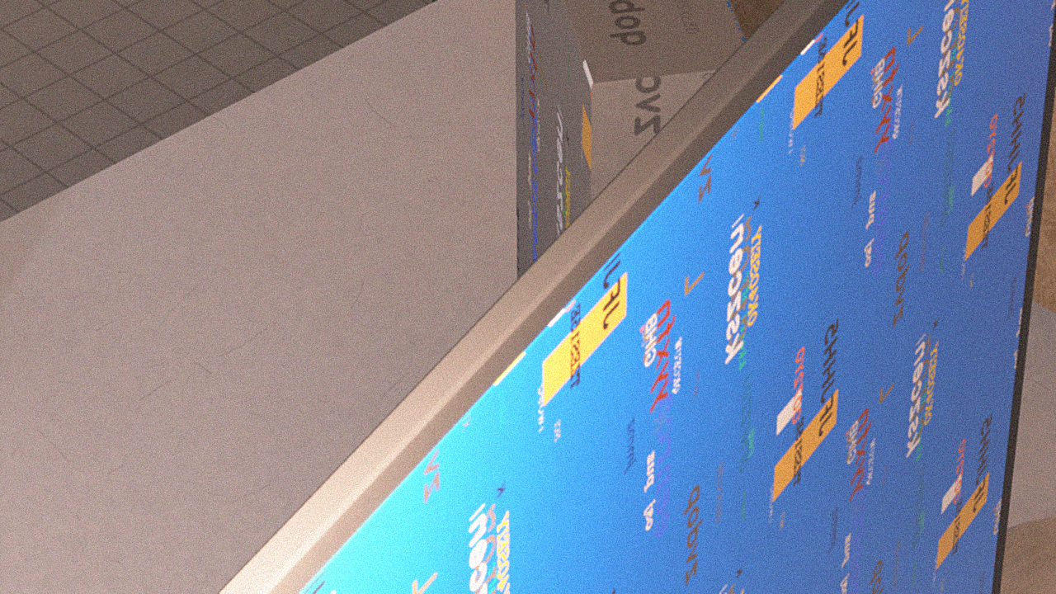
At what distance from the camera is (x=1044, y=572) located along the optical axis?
1.278 meters

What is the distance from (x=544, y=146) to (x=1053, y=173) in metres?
0.222

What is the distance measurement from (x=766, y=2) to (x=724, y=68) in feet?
2.443

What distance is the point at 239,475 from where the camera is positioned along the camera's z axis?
54.10 inches

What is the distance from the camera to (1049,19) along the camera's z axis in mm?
943

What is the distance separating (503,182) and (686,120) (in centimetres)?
77.6

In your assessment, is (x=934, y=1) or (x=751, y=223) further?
(x=934, y=1)

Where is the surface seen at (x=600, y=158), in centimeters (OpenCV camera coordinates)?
(2.6, -4.9, 123.2)

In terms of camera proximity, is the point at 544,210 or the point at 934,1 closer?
the point at 934,1

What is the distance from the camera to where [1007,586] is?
1271 millimetres

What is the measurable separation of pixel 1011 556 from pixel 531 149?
0.249 m

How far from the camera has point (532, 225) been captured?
139.1 centimetres

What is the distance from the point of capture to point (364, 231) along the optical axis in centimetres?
149.9

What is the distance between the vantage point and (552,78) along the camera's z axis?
4.258 ft

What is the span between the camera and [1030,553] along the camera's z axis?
128.5 cm

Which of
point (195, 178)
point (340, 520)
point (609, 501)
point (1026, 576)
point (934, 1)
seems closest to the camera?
point (340, 520)

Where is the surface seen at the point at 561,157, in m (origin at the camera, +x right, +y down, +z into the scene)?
(0.012, -0.052, 1.298)

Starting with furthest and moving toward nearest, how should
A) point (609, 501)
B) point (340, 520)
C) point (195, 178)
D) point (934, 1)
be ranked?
1. point (195, 178)
2. point (934, 1)
3. point (609, 501)
4. point (340, 520)

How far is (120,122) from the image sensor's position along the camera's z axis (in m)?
3.112

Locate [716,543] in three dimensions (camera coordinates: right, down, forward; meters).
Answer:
(0.045, 0.059, 0.841)

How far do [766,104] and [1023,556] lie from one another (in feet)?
1.772

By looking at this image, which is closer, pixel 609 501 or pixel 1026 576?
pixel 609 501

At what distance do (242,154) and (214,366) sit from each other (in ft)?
0.485
